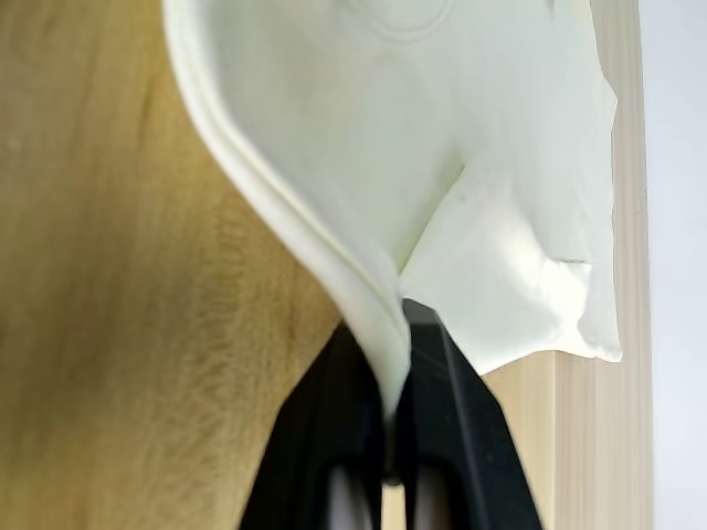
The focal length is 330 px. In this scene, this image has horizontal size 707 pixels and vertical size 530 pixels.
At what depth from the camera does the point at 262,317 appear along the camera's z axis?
0.292 feet

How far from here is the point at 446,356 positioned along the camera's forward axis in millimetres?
63

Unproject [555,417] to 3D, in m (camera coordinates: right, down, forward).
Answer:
(0.137, 0.096, 0.237)

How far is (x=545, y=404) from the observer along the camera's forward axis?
0.743 feet

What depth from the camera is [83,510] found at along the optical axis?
0.264ft

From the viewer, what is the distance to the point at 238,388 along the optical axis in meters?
0.087

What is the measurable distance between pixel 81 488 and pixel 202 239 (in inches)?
2.64

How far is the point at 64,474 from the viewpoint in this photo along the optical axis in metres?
0.078

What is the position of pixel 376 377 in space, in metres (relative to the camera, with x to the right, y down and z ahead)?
(0.003, 0.017, 0.061)

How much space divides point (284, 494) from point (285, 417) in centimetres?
1.1

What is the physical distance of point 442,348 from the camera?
64 millimetres

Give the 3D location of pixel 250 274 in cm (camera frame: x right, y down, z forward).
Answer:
(-2.9, -0.2, 8.7)

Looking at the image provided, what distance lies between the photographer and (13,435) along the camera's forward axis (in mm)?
73

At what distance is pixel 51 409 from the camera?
0.075 metres

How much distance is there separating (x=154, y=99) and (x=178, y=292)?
0.155 ft
